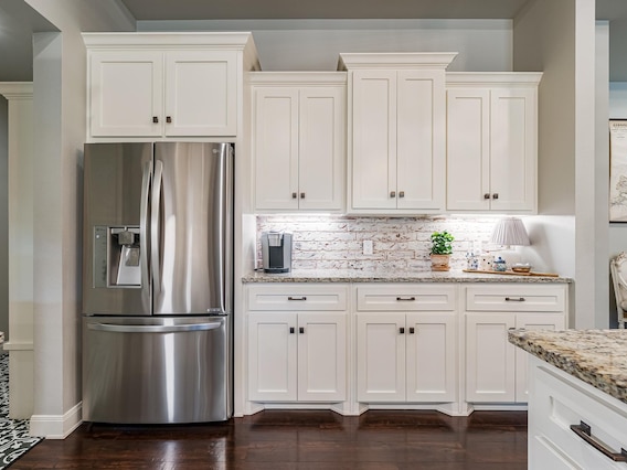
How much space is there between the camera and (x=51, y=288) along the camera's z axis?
102 inches

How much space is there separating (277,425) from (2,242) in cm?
370

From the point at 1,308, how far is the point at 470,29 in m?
5.37

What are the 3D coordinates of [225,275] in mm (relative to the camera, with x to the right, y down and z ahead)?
(-567, 260, 2726)

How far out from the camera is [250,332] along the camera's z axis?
9.48 ft

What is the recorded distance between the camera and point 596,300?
369cm

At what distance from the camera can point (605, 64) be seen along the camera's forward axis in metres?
3.39

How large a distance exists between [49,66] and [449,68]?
3.06 meters

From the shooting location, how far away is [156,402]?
2.66 m

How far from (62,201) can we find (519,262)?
3.39m

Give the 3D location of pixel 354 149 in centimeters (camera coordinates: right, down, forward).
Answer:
(31, -63, 314)

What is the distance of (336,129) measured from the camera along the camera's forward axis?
10.5 feet

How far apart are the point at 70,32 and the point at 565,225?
3499 millimetres

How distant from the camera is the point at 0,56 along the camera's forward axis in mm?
3656

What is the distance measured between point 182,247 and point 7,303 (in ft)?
10.4

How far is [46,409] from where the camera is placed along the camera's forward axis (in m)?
2.57

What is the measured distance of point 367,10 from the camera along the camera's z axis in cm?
350

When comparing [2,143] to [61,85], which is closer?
[61,85]

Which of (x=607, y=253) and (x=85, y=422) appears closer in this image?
(x=85, y=422)

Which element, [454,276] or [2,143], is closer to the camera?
[454,276]

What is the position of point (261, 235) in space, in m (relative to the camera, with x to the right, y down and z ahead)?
(-0.43, 0.00, 3.46)

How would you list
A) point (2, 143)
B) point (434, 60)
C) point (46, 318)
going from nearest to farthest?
point (46, 318)
point (434, 60)
point (2, 143)

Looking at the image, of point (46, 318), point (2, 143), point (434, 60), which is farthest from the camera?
point (2, 143)
